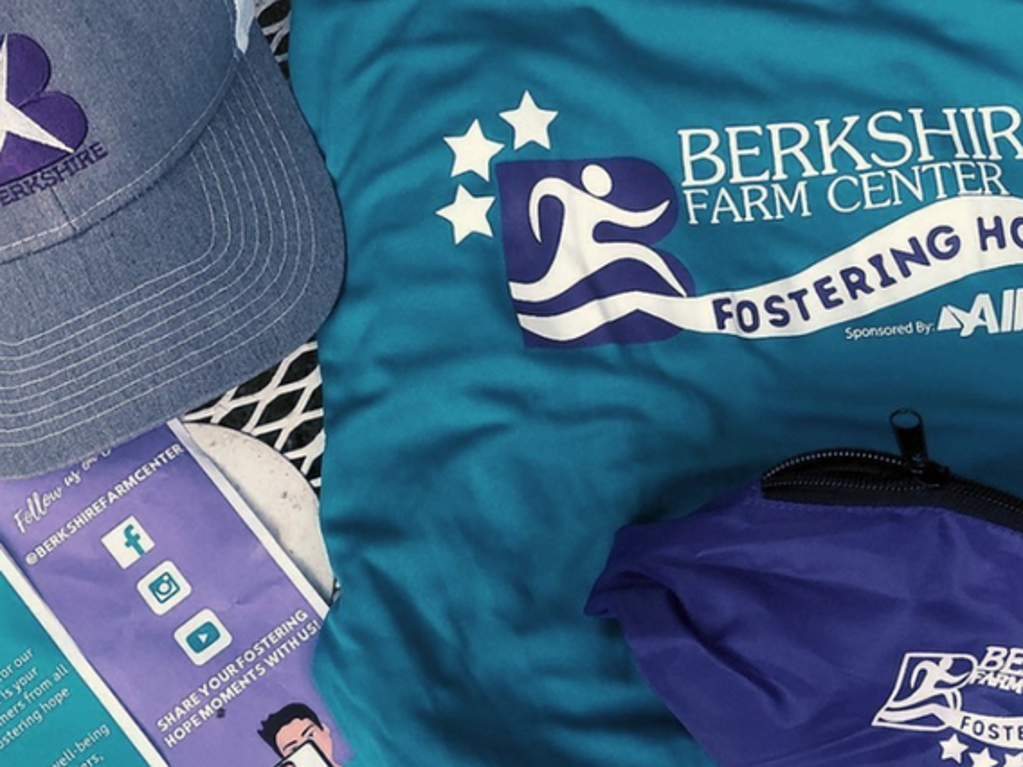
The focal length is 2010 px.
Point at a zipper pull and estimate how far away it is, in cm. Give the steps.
Pixel: (915, 447)
Edges: (897, 411), (933, 485)
Apparent size = sqrt((933 - 897)^2 + (485 - 411)^2) = 82 px
Real size ≈ 2.8 cm
Depth = focal length * real size / apparent size = 2010 * 2.8 / 82 = 68.6 cm
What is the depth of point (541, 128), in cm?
80.4
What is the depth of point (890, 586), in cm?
68.8
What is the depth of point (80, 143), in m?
0.725
